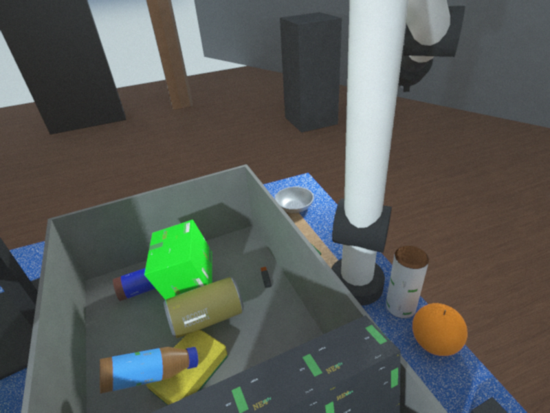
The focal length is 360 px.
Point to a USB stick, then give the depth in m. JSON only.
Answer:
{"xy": [265, 277], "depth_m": 0.724}

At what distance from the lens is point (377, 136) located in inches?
18.13

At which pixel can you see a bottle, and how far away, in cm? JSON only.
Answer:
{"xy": [144, 367], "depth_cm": 49.7}

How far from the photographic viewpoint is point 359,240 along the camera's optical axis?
0.584 m

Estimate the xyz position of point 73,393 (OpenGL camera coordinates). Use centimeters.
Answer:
(-29.2, -27.1, -51.6)

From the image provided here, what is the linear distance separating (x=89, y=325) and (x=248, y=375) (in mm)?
460

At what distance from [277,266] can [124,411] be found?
1.207 ft

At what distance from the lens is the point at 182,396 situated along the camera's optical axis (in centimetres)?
51.9

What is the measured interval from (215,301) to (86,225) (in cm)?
32.0

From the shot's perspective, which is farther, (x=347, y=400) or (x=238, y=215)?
(x=238, y=215)

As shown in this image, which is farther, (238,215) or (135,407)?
(238,215)

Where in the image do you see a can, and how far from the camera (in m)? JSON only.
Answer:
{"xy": [203, 307], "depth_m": 0.576}

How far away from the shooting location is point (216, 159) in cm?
279.6

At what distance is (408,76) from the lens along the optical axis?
77.4cm

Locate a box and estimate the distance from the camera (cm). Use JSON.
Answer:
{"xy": [179, 260], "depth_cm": 59.4}

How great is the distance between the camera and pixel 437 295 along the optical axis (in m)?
1.602

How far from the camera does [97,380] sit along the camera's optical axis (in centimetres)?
58.0

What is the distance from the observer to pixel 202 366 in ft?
1.816

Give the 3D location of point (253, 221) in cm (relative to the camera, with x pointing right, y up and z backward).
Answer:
(-5.2, -3.6, -85.9)

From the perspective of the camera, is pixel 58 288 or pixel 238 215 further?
pixel 238 215

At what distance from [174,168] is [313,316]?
2.288 m
